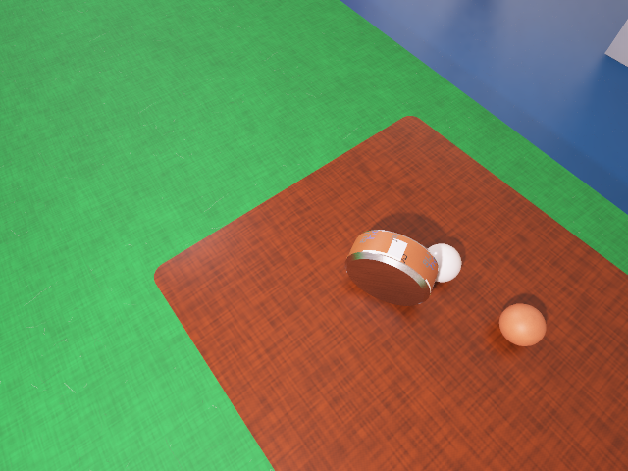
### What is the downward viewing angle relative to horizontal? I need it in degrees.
58

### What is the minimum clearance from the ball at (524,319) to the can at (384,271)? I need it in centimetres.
7

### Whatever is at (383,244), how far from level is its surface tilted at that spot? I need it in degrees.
18

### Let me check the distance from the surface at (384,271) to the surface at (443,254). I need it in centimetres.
8

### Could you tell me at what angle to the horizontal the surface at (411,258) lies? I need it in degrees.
20

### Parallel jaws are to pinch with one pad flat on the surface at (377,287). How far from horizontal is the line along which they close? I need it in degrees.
0

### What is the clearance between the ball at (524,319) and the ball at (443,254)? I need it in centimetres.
5

